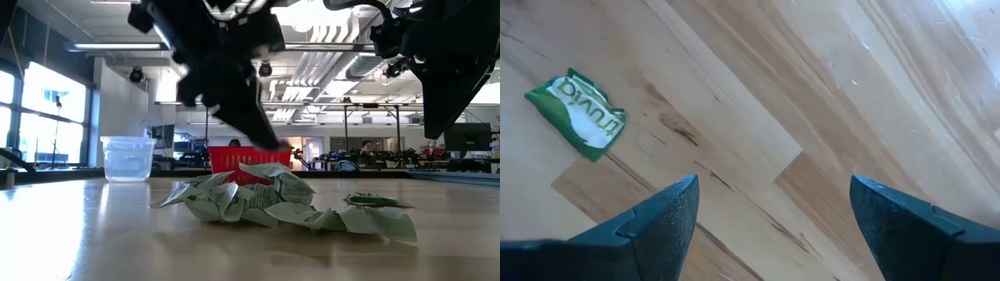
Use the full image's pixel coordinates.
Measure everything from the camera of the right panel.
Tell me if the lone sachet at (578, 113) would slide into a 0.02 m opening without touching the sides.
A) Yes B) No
B)
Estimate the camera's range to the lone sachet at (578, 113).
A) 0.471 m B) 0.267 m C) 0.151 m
C)
